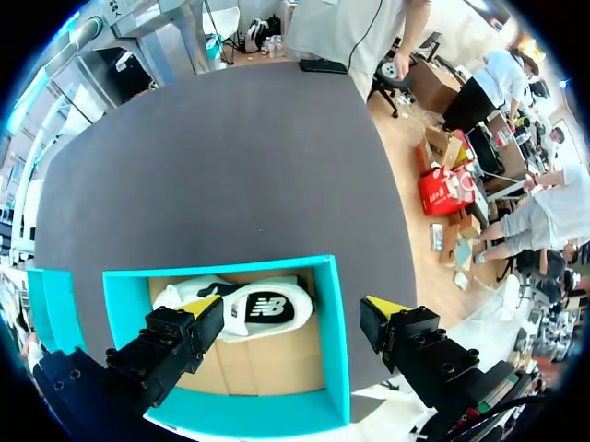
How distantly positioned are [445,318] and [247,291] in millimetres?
1713

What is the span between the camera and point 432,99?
134.3 centimetres

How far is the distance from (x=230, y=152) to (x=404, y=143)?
5.160 ft

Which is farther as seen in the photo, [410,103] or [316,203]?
[410,103]

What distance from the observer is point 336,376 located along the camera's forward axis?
0.754ft

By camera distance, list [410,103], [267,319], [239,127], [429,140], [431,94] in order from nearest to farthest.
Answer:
1. [267,319]
2. [239,127]
3. [429,140]
4. [431,94]
5. [410,103]

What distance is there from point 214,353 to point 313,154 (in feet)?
1.578

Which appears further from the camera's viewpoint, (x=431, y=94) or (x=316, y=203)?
(x=431, y=94)

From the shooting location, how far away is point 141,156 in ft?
1.286

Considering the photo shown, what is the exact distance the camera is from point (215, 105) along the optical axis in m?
0.437

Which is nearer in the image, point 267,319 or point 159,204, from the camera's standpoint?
point 267,319

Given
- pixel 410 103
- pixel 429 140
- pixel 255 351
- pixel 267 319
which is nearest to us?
pixel 267 319

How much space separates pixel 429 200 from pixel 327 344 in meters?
1.349

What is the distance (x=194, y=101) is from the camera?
0.438 meters

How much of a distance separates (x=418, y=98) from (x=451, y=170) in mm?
1129

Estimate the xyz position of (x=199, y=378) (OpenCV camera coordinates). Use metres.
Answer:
(-0.205, 0.336, 0.290)

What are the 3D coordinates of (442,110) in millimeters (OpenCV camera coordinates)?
(1713, -1334, 1453)

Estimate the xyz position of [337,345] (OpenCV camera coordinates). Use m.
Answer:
(0.060, 0.162, 0.222)

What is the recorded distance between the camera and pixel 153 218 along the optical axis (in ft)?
1.187

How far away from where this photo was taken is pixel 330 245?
379 mm

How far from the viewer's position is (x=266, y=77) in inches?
18.59

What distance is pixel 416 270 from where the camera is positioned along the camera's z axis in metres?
1.173

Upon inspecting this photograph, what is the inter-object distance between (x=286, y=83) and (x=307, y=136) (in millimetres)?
224
